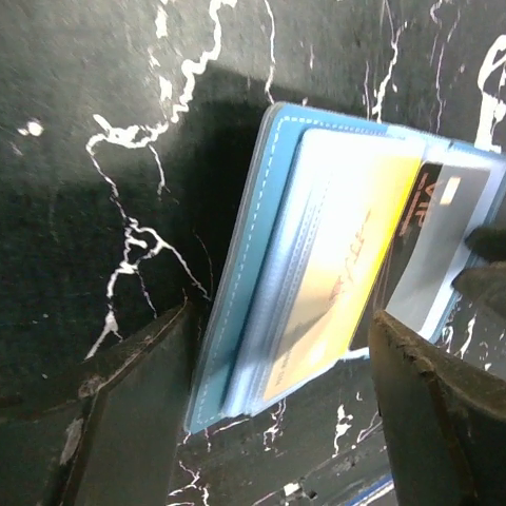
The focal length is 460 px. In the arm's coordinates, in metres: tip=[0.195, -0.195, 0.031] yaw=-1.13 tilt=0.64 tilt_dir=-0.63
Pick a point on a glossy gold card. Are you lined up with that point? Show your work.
Glossy gold card: pixel (373, 166)
Spot straight below the gripper: (278, 311)
Error right in the picture: about 0.031 m
Error up in the picture: about 0.045 m
Picture right, in the arm's axes = (cos(yaw), sin(yaw)) = (cos(-1.13), sin(-1.13)) = (0.427, -0.904)
Picture up, in the arm's axes = (-sin(yaw), cos(yaw)) = (0.904, 0.427)
Move = error right * picture right + error up * picture up = 0.031 * (0.427, -0.904) + 0.045 * (0.904, 0.427) = (0.054, -0.009) m
New position = tip + move = (0.195, -0.195) + (0.054, -0.009) = (0.249, -0.204) m
Distance to move = sqrt(0.054^2 + (-0.009)^2) = 0.055 m
Lined up (within 0.02 m)? 0.055 >= 0.02, so no
